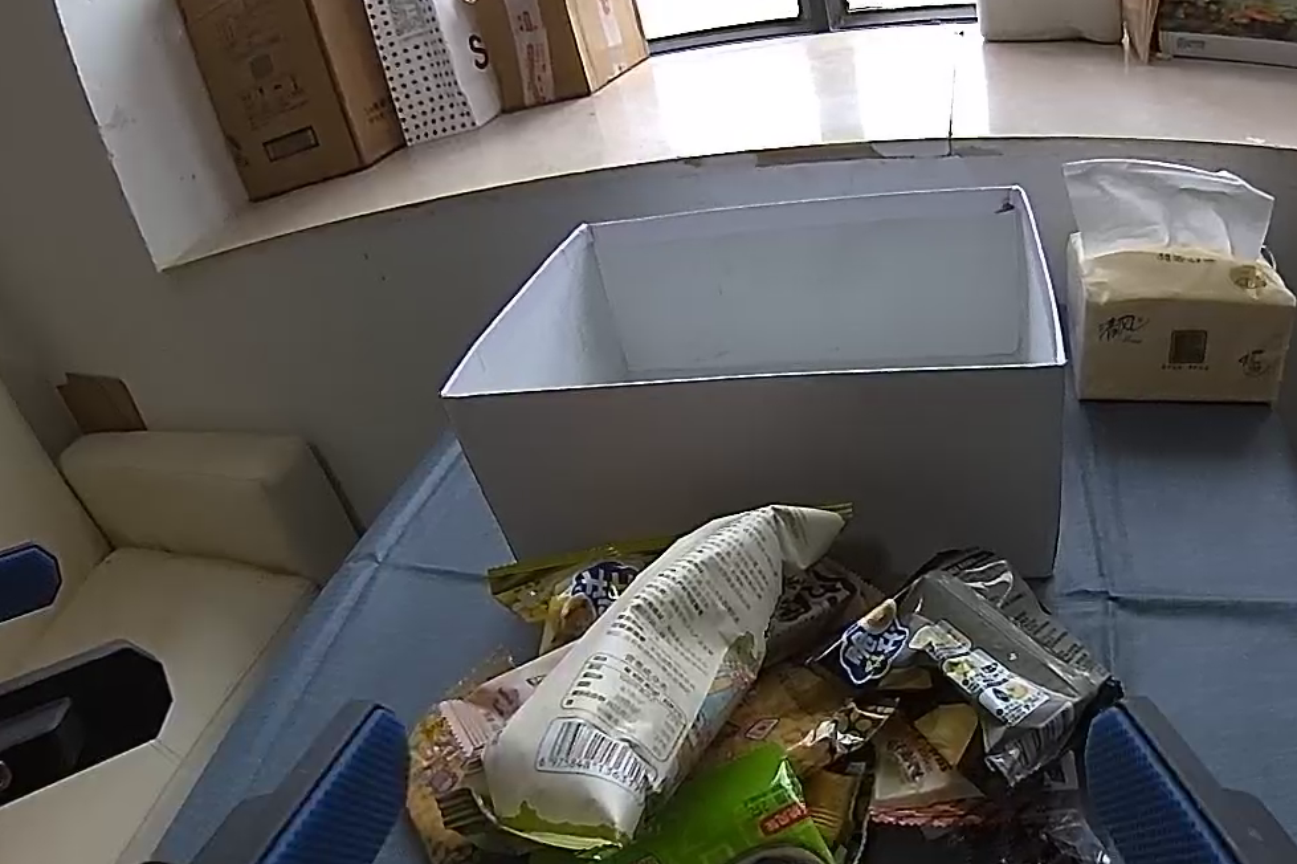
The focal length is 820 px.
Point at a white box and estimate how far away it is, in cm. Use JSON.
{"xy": [832, 386], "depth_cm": 32.6}
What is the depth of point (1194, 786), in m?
0.081
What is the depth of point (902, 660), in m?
0.285
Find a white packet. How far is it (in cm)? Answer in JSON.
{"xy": [648, 684], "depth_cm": 22.3}
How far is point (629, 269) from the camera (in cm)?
53.6
